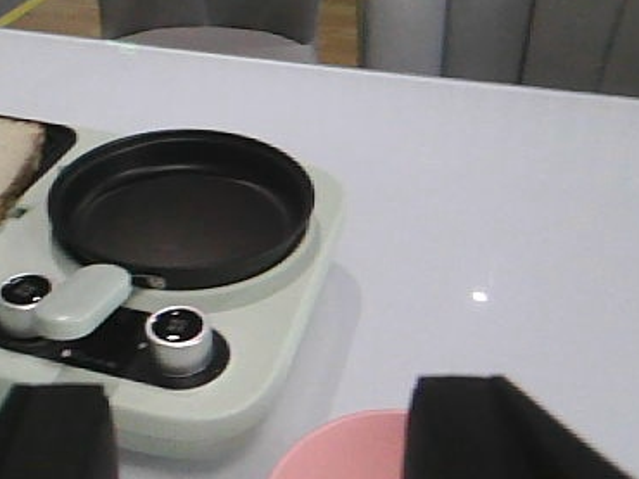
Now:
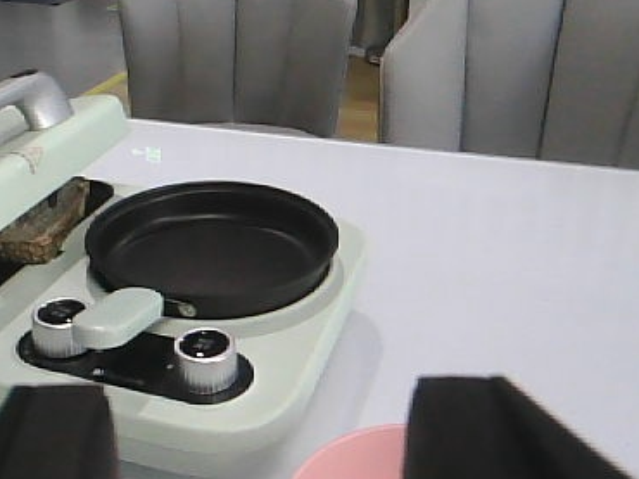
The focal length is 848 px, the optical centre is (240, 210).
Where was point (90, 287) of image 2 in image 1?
[54, 256]
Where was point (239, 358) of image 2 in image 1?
[214, 336]
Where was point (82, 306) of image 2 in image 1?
[46, 285]
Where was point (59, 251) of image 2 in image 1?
[19, 211]
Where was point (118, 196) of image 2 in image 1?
[80, 146]
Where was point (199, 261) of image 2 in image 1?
[171, 220]
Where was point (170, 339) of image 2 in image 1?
[141, 315]
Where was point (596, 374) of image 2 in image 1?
[576, 328]
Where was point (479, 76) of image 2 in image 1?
out of view
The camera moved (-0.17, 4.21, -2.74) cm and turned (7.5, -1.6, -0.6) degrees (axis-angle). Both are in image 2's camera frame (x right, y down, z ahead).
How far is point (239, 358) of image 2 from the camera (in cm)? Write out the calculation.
Same point in image 1: (214, 336)
Lens distortion: small
Without the rotation = (214, 336) rotated by (-7.5, 1.6, 0.6) degrees = (235, 452)
Disparity in y = 452 - 358 = 94 px
Pixels from centre = 452 - 210 = 242 px
Depth = (focal length * move down - pixels from centre * move ahead) / disparity = (848 * 4.21 - 242 * (-2.74)) / 94 = (3570.08 - (-663.08)) / 94 = 4233.16 / 94 = 45.0 cm
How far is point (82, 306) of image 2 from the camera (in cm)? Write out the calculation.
Same point in image 1: (46, 285)
Lens distortion: small
Without the rotation = (46, 285) rotated by (-7.5, 1.6, 0.6) degrees = (66, 396)
Disparity in y = 396 - 306 = 90 px
Pixels from centre = 396 - 210 = 186 px
Depth = (focal length * move down - pixels from centre * move ahead) / disparity = (848 * 4.21 - 186 * (-2.74)) / 90 = (3570.08 - (-509.64)) / 90 = 4079.72 / 90 = 45.3 cm
